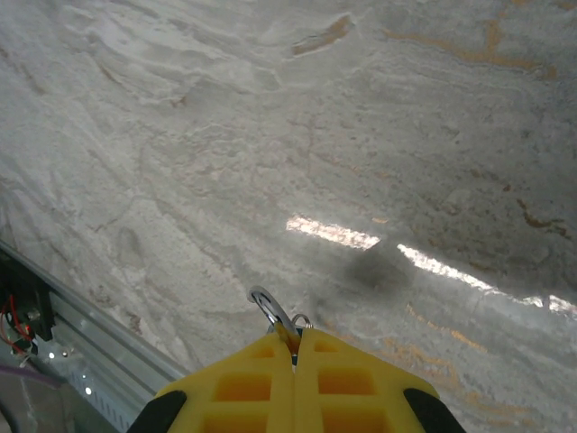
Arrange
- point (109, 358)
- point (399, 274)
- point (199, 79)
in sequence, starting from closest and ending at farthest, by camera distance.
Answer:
point (399, 274) → point (199, 79) → point (109, 358)

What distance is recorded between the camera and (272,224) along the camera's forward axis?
0.510 ft

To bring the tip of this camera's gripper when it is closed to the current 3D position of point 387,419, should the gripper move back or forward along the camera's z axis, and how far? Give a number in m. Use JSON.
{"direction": "back", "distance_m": 0.036}

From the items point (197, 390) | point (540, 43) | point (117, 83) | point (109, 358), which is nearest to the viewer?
point (197, 390)

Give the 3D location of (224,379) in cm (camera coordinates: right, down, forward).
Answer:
(-1.3, 3.3, 7.1)

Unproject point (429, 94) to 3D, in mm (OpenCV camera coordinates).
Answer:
(42, -37, 106)

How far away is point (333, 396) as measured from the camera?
0.062m

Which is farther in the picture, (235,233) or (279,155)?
(235,233)

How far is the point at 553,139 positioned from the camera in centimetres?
9.2

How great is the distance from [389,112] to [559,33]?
0.149 ft

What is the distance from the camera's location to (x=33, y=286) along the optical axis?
344 mm

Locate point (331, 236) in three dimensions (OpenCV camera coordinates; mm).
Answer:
(16, 8, 140)

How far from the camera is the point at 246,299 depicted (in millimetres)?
179

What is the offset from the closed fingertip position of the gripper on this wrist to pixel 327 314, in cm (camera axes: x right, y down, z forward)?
(1.5, 0.6, 5.8)

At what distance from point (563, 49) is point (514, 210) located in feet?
0.139

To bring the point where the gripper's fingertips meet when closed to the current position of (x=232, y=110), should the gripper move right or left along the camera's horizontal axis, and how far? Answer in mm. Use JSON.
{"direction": "left", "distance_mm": 26}

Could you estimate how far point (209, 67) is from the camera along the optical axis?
0.153m

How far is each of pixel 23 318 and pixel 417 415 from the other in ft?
1.467

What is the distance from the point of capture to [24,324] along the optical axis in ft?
1.228

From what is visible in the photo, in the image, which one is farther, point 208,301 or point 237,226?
point 208,301

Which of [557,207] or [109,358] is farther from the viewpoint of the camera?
[109,358]

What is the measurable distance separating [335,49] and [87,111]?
174 mm

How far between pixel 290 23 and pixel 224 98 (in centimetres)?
4.3

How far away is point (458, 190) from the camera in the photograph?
10.8 cm

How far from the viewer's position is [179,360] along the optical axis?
23.3 cm

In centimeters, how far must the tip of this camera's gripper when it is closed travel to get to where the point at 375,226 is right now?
5.6
